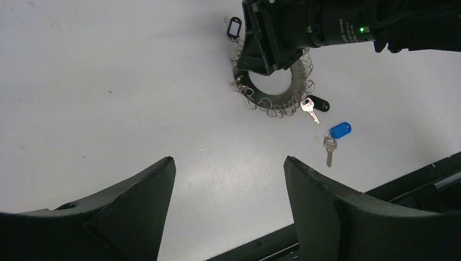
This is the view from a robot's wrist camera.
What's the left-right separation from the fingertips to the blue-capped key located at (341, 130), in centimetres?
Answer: 19.4 cm right.
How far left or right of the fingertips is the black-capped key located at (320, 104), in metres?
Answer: 0.159 m right.
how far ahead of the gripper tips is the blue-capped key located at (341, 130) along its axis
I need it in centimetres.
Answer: Approximately 19.4 cm.
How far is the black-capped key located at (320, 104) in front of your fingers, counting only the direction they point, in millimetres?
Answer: Approximately 235 mm.
